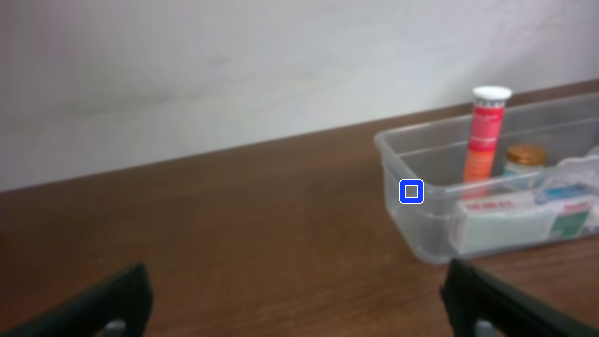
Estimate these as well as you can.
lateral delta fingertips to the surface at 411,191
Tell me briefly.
Approximately 10.1 cm right.

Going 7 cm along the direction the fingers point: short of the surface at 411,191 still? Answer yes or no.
yes

